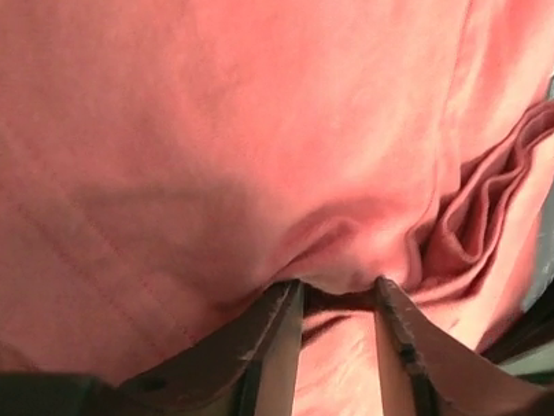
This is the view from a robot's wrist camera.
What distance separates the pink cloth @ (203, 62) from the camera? 11.1 cm
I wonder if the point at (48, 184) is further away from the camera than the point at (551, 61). no
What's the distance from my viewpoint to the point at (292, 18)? 12.1 cm
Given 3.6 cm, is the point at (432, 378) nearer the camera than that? no
